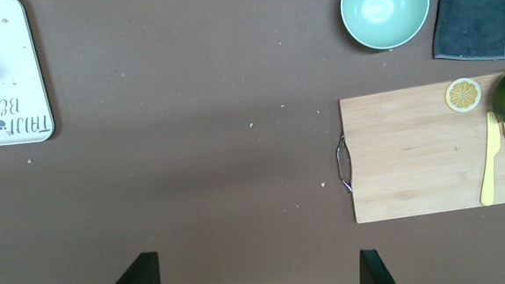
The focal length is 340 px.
Seen through the front of a slide of this image, which side holds the cutting board at column 418, row 150, left or right?
=> Right.
If the hand sits mid-frame, which side of it, right or left, has more room to spare because of the cutting board at column 418, row 150?
=> Left.
